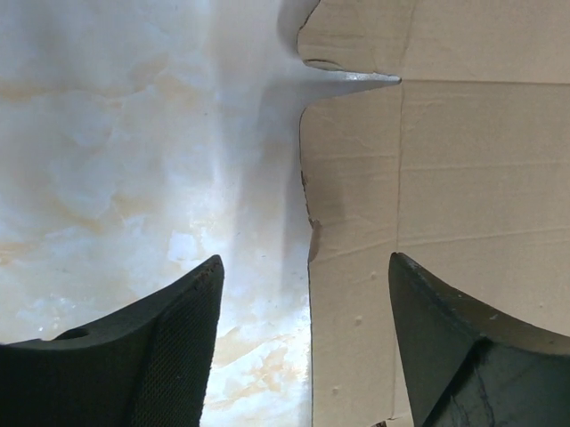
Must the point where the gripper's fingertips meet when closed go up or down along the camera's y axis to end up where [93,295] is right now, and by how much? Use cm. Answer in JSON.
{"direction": "down", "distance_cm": 2.2}

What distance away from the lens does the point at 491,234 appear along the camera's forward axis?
0.216 m

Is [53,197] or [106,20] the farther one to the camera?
[53,197]

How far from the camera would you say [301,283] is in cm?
22.6

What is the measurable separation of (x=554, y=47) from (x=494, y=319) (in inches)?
6.83

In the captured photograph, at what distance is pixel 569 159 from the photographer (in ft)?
0.735

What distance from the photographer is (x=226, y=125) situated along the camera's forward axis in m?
0.170

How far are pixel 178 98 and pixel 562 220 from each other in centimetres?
23.3

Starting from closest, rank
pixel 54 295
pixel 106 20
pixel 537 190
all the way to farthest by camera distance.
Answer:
pixel 106 20 < pixel 54 295 < pixel 537 190

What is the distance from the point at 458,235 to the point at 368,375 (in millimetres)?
95

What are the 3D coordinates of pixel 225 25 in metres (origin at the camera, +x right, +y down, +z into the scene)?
(-0.023, -0.073, 0.150)

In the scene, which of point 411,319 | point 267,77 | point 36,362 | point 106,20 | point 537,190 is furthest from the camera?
point 537,190

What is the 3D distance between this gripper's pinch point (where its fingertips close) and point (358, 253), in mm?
55

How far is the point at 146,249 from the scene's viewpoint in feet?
0.630

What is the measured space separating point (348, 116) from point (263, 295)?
0.112m

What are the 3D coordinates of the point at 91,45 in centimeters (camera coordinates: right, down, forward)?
(-7.1, -6.2, 14.4)

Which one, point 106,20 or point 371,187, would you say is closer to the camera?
point 106,20

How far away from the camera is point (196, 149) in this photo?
17.3cm

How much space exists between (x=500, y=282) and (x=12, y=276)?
0.851ft

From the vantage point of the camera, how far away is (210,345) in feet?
0.419

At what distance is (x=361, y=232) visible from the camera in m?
0.197

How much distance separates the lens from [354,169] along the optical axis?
19.5 cm

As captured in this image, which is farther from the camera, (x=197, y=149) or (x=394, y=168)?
(x=394, y=168)

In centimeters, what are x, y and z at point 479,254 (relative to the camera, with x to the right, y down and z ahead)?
(11.4, 2.4, 21.7)

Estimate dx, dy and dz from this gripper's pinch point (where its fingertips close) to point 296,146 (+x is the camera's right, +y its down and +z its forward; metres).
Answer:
(-0.004, -0.051, 0.033)

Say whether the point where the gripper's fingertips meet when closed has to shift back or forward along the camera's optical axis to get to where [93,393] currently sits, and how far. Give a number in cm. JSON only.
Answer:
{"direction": "back", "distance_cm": 8.8}

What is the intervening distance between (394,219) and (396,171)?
26mm
